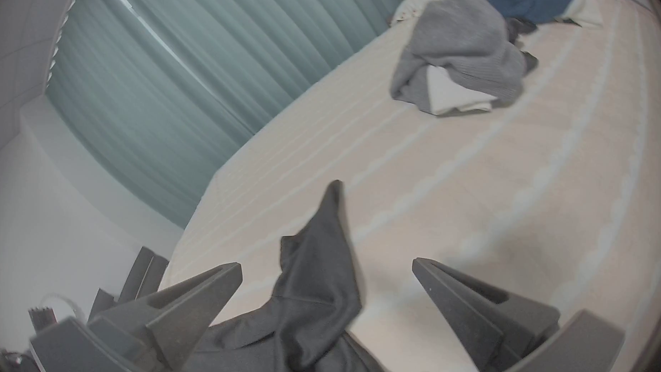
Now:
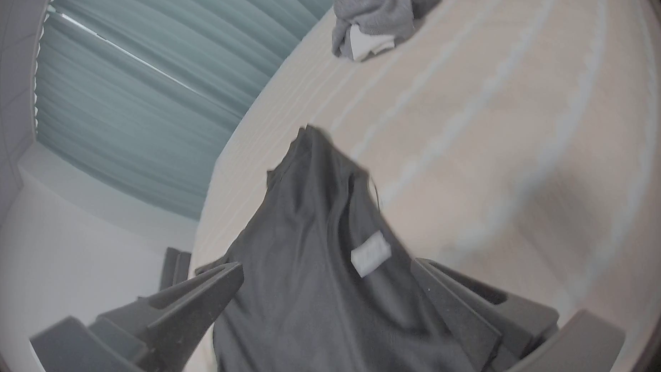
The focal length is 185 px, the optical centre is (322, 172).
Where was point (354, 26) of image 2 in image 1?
[436, 68]
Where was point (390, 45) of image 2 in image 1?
[486, 107]
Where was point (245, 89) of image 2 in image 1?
[263, 104]
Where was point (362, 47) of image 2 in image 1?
[449, 99]
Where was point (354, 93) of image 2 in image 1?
[433, 160]
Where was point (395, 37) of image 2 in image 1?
[495, 98]
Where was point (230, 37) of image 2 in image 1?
[261, 48]
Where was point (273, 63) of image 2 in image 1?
[299, 84]
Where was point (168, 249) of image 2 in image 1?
[143, 248]
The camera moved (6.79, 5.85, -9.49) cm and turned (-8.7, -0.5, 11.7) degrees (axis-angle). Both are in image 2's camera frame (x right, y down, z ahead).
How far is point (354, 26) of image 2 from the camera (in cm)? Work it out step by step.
Match in image 1: (436, 68)
Lens distortion: too large to triangulate
Depth by eye ≈ 28.0 cm
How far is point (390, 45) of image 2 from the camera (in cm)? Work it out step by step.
Match in image 1: (486, 107)
Lens distortion: too large to triangulate
Depth by eye ≈ 24.3 cm
